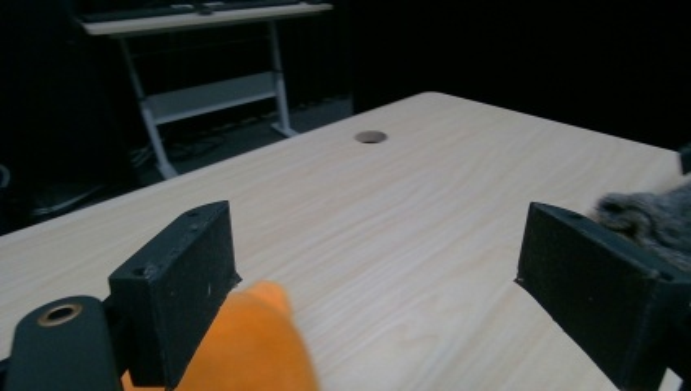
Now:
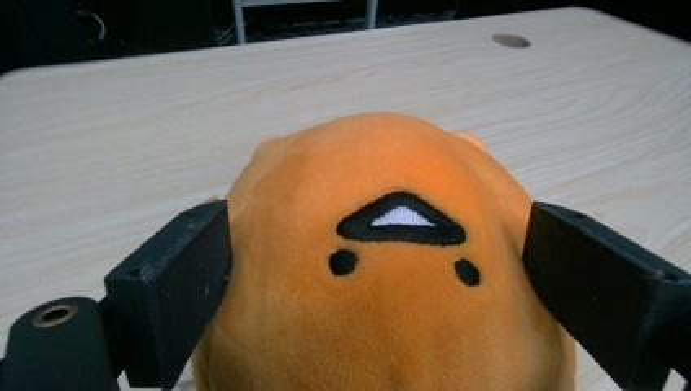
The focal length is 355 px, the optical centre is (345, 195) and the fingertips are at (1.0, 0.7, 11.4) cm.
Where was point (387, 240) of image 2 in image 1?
out of view
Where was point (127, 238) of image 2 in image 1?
out of view
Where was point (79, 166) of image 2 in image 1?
out of view
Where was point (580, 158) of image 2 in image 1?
[422, 244]
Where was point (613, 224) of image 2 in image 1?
[444, 306]
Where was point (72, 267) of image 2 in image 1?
out of view
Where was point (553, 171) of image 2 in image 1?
[398, 264]
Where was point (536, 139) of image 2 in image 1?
[386, 234]
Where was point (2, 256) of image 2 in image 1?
out of view
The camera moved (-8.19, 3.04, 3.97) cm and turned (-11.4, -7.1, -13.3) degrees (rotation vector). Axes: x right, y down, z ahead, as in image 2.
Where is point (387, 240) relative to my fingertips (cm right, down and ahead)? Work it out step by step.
Match in image 1: out of view, so can't triangulate
Depth: about 8.7 cm
Right of the camera = (x - centre x) * depth / focal length = (387 - 345) * 8.7 / 355 = 1.0 cm
Down from the camera = (y - centre y) * depth / focal length = (240 - 195) * 8.7 / 355 = 1.1 cm
Offset = (right, down, depth) - fingertips = (1.0, 1.1, 8.7) - (1.0, 0.7, 11.4) = (0.0, 0.4, -2.7) cm
Is that point where the fingertips would close? maybe
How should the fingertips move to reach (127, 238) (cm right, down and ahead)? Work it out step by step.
Match in image 1: out of view, so can't triangulate
Depth: about 20.0 cm
Right of the camera = (x - centre x) * depth / focal length = (127 - 345) * 20.0 / 355 = -12.3 cm
Down from the camera = (y - centre y) * depth / focal length = (238 - 195) * 20.0 / 355 = 2.4 cm
Offset = (right, down, depth) - fingertips = (-12.3, 2.4, 20.0) - (1.0, 0.7, 11.4) = (-13.3, 1.7, 8.6) cm
Is that point where the fingertips would close? no
